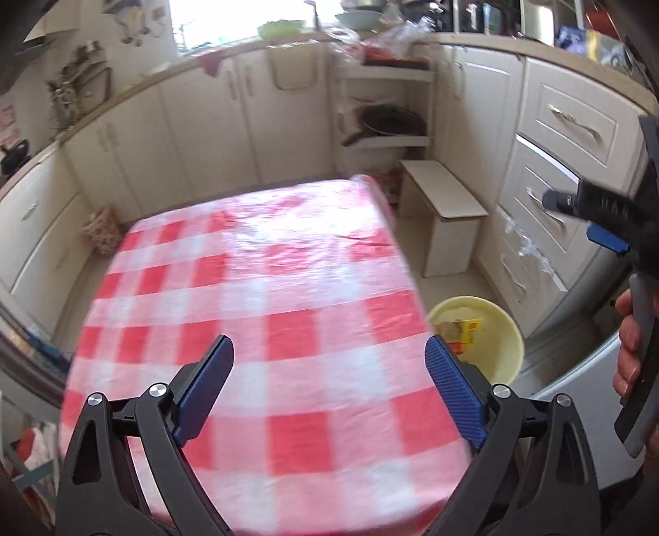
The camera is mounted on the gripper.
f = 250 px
Could you figure out which of the spot at column 496, row 315 and the spot at column 306, row 72 is farther away? Format: JSON
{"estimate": "spot at column 306, row 72"}

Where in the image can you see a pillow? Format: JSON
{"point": null}

Find a yellow trash bowl and give the pixel. Format: JSON
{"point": [500, 318]}

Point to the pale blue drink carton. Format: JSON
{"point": null}

Does the photo show a small white bench? Format: JSON
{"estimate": true}

